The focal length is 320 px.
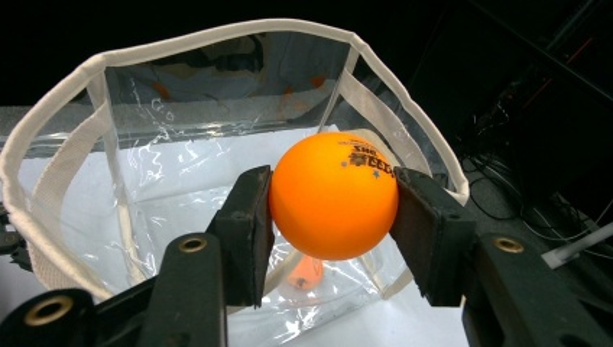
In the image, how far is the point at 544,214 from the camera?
1.565m

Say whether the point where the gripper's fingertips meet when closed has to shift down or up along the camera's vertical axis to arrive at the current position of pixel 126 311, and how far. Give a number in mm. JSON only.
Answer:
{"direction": "down", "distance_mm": 21}

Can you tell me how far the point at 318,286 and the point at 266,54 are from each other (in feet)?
0.823

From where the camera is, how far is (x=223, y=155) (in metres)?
0.431

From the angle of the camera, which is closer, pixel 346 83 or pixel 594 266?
pixel 346 83

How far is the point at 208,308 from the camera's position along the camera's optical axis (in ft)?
0.167

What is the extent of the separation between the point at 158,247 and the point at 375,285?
248 mm

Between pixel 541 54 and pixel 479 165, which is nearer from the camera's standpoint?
pixel 541 54

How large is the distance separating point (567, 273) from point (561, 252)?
0.311 feet

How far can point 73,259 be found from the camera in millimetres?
125

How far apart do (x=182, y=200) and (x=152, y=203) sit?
0.109ft

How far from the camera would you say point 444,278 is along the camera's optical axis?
0.073m

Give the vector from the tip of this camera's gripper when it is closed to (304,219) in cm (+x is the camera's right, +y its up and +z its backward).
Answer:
(-0.9, -0.6, 2.8)

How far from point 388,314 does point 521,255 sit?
1.071 feet

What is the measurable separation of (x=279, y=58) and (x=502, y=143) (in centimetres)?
189.4

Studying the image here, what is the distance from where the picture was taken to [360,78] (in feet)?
1.032

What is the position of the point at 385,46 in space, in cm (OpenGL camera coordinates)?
(32.9, 52.3, -130.0)

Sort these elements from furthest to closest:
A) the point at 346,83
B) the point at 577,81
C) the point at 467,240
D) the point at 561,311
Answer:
the point at 577,81 > the point at 346,83 > the point at 467,240 > the point at 561,311

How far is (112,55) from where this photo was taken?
0.192m

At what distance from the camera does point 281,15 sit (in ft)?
3.423

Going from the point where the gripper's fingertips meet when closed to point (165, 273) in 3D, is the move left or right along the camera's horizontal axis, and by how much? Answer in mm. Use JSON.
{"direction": "left", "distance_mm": 35}

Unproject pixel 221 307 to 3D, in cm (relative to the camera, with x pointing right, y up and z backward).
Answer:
(-1.4, -2.2, -5.2)

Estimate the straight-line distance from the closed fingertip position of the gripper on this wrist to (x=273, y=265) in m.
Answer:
0.265

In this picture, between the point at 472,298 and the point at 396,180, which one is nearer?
the point at 472,298

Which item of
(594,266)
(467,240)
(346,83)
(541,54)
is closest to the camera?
(467,240)

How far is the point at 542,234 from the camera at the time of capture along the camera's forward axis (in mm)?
1476

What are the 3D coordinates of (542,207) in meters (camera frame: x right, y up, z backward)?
(1.211, -0.176, -1.594)
